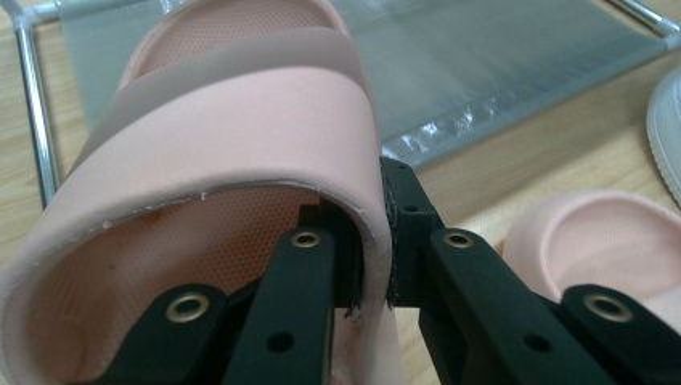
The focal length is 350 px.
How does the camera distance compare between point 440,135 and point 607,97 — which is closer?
point 440,135

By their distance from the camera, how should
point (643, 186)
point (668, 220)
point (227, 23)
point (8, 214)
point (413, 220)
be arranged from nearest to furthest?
1. point (413, 220)
2. point (227, 23)
3. point (668, 220)
4. point (8, 214)
5. point (643, 186)

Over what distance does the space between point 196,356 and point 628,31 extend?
0.404m

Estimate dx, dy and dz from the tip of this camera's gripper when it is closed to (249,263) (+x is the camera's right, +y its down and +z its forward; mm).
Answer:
(-39, 31, 23)

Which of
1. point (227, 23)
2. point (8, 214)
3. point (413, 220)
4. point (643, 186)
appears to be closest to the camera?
point (413, 220)

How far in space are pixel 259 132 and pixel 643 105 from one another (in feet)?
1.022

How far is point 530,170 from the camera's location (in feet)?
0.740

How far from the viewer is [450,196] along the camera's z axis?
213 millimetres

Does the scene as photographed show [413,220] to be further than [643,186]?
No

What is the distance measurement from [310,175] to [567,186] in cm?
21.2

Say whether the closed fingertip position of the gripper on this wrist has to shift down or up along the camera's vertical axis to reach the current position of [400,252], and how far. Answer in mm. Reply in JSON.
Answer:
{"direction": "down", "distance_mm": 18}

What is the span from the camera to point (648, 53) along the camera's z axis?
0.282 metres

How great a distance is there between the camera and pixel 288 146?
2.90 inches

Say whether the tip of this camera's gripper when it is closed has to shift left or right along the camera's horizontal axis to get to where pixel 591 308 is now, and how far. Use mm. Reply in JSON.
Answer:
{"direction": "right", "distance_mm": 38}

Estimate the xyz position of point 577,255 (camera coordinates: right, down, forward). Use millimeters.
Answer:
(131, 35, 191)

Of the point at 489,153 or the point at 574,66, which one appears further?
the point at 574,66

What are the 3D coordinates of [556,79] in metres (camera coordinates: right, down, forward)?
(0.166, -0.087, 0.266)

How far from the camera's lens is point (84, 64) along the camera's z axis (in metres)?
0.253

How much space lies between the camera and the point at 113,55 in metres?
0.259

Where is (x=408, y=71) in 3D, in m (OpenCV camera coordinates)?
(0.052, -0.092, 0.265)

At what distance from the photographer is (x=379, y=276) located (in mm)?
82

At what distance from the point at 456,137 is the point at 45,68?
11.62 inches

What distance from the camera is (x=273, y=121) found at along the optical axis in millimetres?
78

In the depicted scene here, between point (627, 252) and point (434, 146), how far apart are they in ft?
0.409

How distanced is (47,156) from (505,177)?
28.2cm

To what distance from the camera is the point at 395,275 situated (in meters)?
0.080

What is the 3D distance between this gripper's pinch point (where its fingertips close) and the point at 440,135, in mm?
144
